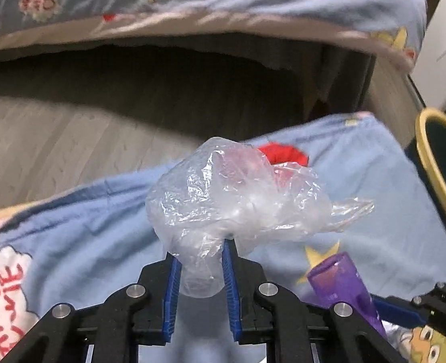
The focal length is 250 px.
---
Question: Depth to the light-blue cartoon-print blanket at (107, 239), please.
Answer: 18 centimeters.

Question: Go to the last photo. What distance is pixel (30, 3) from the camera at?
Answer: 35 centimeters.

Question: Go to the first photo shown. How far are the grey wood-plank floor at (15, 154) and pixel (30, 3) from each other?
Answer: 40 centimeters.

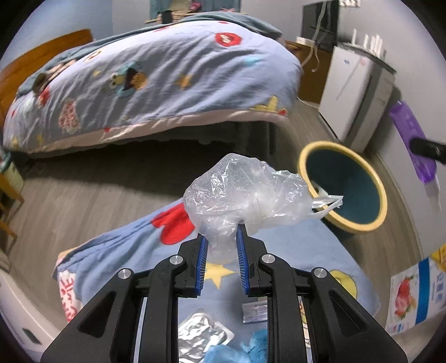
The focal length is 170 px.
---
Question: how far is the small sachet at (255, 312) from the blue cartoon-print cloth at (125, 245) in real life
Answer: 22 centimeters.

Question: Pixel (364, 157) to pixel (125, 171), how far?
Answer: 131 centimeters.

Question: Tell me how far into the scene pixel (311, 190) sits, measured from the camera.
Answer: 29 centimeters.

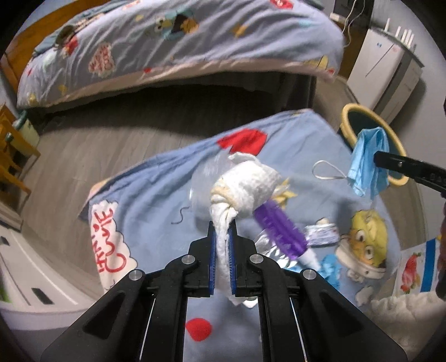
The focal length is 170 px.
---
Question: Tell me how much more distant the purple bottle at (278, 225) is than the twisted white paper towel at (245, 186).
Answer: 9 centimeters.

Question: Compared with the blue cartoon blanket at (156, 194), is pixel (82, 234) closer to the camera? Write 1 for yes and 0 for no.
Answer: 0

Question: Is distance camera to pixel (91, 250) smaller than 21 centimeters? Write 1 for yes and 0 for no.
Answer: 0

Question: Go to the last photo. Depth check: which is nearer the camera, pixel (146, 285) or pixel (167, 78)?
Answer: Pixel (146, 285).

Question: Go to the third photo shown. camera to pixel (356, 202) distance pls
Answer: 24 centimeters.

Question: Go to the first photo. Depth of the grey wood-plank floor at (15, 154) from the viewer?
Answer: 47 centimeters.

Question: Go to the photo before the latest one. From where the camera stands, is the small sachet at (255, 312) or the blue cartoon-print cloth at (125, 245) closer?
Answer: The small sachet.

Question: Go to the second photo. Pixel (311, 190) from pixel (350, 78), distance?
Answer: 81 centimeters.

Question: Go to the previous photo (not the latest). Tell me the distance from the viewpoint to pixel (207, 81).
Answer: 37 centimeters.

